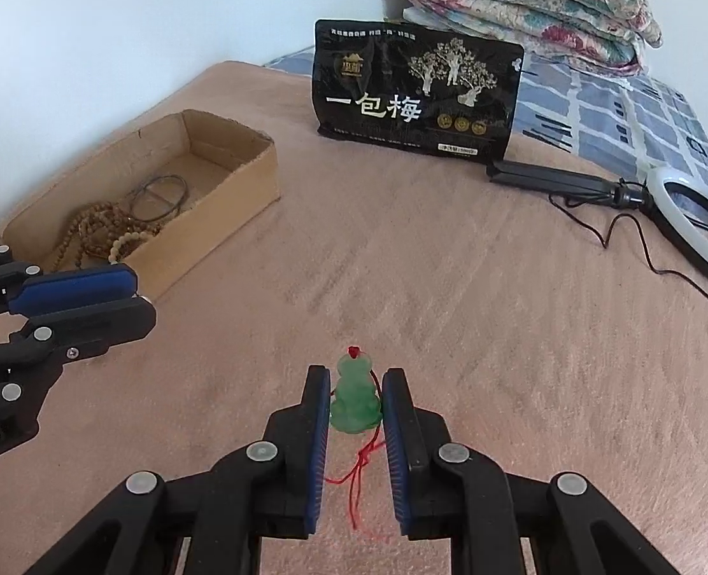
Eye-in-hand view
Could you estimate how far the green pendant @ (356, 396) is from the camera?
120 mm
Tell me how far into the scene pixel (554, 296) sits, measured from the camera.
310 mm
Measure the straight-line distance from the green pendant @ (356, 396) to pixel (402, 8).
1325 mm
Depth reading at pixel (402, 8)?
1038 mm
Which is farther from the spot the photo was taken from, pixel (424, 241) or pixel (28, 348)?
Pixel (424, 241)
So how far away from us is pixel (62, 490) in this picture?
192 mm
is pixel (437, 11) further away than 700 mm from cam
Answer yes or no.
Yes
